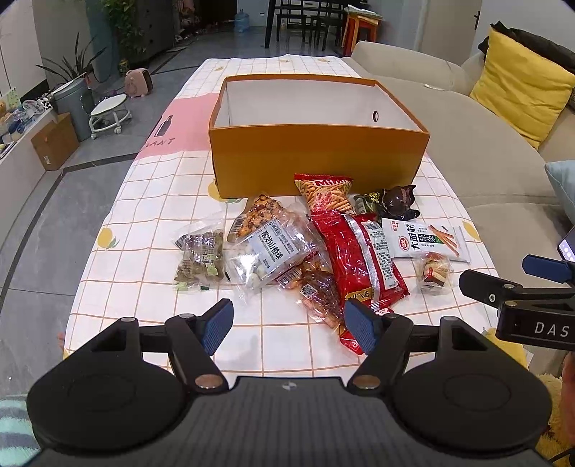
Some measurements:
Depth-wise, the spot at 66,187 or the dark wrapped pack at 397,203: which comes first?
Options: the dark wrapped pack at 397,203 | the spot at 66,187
the dark wrapped pack at 397,203
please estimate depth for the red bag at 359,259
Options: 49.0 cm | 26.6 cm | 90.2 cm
26.6 cm
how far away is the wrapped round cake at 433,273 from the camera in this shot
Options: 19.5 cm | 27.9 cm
27.9 cm
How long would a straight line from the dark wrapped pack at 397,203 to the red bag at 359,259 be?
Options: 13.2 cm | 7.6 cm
13.2 cm
